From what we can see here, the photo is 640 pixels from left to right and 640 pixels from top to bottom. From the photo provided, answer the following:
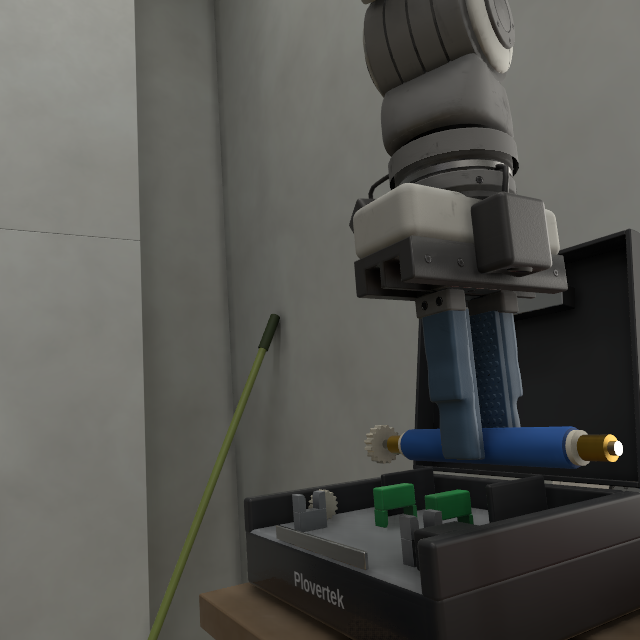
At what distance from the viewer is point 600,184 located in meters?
0.816

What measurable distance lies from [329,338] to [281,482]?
489mm

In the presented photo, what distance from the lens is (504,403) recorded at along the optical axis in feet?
0.965

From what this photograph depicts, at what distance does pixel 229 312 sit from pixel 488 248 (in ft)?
5.827

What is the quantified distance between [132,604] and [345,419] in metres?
0.691

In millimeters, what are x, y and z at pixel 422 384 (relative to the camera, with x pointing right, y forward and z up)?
(104, 581, -65)

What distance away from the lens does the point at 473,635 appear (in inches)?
10.94

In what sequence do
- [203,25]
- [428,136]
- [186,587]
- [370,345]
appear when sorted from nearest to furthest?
[428,136], [370,345], [186,587], [203,25]

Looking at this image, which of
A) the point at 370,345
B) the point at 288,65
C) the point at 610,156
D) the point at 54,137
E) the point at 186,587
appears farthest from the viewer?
the point at 186,587

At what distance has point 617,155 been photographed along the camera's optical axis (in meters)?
0.795

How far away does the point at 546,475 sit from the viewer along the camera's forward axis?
1.415 feet

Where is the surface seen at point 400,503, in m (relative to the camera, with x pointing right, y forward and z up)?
(0.062, 0.438, -0.140)

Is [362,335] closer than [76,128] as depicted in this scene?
Yes

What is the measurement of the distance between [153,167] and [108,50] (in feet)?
1.402

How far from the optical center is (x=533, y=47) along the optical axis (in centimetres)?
91.9

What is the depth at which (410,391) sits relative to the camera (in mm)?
1164

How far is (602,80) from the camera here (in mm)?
816

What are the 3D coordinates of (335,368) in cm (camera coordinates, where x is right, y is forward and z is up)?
(3.8, 140.8, -11.9)

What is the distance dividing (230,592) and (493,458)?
27.3 centimetres

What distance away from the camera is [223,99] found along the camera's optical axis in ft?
6.851

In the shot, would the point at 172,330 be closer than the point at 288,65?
No

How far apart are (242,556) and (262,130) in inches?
53.99

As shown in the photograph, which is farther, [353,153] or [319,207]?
[319,207]
